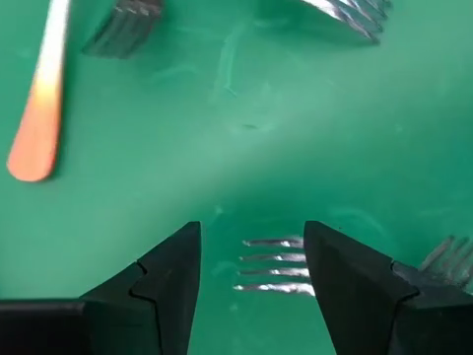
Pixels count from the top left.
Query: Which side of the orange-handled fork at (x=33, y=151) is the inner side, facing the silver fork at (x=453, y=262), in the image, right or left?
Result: Right
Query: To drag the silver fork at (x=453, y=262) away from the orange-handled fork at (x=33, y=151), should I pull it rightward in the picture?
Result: Yes
